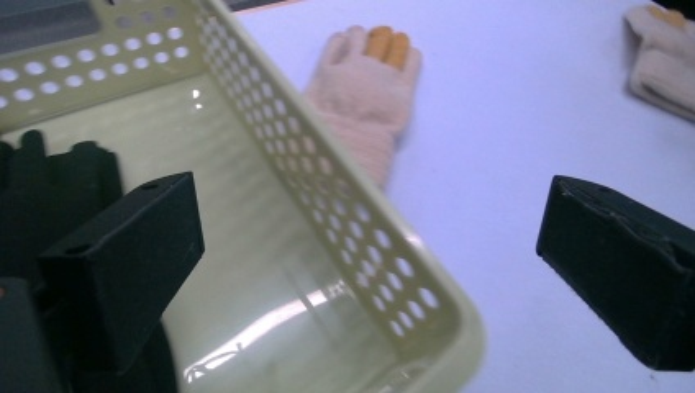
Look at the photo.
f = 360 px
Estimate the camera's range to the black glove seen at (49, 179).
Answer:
approx. 7.9 inches
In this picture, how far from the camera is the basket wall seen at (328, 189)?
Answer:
approx. 7.4 inches
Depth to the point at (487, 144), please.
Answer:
approx. 11.3 inches
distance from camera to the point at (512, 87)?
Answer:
approx. 13.2 inches
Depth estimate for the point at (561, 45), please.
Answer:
approx. 15.2 inches
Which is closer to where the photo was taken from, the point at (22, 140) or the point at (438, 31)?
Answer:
the point at (22, 140)
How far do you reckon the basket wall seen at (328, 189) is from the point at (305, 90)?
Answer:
approx. 4.6 inches
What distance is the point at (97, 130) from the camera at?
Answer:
approx. 9.7 inches
